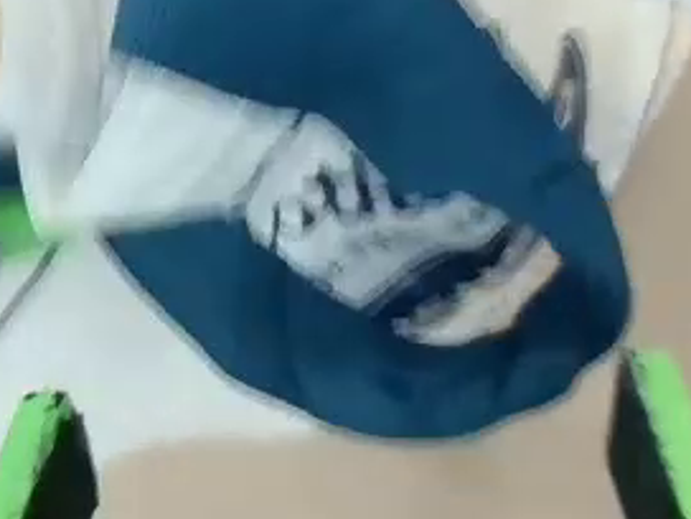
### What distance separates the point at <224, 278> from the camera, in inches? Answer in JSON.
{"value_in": 8.9}

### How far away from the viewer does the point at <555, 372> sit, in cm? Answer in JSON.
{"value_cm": 24.8}

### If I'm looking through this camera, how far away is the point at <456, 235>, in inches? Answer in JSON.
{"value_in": 9.5}

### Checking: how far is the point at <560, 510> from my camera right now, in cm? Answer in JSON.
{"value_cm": 42.3}

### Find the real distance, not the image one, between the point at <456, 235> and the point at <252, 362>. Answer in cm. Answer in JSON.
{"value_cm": 6.3}

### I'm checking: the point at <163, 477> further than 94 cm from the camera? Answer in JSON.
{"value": false}

